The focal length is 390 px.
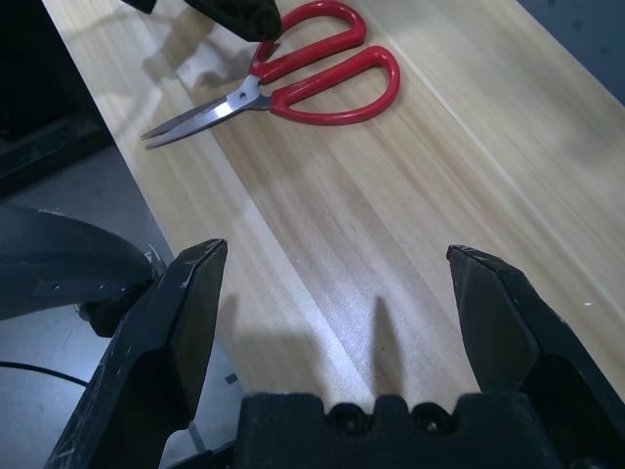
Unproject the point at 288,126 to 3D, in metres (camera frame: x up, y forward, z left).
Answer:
(0.065, 0.243, 0.012)

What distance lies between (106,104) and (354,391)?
0.747 feet

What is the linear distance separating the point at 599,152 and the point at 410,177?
0.116 meters

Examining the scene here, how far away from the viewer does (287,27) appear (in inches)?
10.56

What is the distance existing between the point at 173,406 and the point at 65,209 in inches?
36.11

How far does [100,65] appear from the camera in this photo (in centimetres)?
25.7

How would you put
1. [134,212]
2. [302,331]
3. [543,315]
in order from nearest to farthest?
[543,315]
[302,331]
[134,212]

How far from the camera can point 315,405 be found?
62 millimetres

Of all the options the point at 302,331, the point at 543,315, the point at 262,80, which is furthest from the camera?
the point at 262,80

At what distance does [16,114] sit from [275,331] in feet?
3.107

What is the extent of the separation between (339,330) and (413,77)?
16.9 centimetres

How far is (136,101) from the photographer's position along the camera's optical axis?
0.248m

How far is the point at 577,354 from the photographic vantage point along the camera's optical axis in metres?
0.077

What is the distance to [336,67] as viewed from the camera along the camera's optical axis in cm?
24.8

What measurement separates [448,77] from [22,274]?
0.342m

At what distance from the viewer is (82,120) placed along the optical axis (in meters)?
0.839

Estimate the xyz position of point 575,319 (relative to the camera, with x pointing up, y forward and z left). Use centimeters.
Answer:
(-4.7, 20.1, -14.0)

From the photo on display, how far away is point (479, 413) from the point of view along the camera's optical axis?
60 mm

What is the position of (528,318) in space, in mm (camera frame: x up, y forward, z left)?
(-19, 86, -49)

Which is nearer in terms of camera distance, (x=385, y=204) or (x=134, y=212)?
(x=385, y=204)

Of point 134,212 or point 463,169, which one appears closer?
point 463,169

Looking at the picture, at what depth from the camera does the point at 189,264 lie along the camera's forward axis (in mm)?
104

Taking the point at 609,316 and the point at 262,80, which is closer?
the point at 609,316
